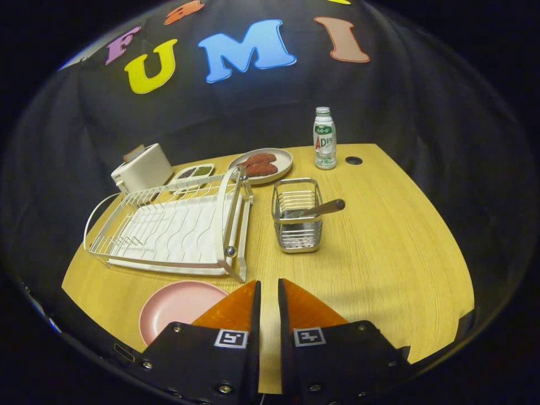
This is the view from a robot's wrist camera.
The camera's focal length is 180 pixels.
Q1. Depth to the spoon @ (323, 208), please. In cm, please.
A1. 20.3 cm.

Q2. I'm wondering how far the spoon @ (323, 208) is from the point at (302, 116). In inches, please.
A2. 20.9 in.

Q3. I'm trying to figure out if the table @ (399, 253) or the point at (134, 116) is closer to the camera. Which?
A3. The table @ (399, 253).

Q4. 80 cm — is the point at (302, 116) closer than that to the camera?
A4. Yep.

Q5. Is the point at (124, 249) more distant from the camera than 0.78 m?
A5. Nope.

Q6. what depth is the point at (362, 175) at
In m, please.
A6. 0.449 m.

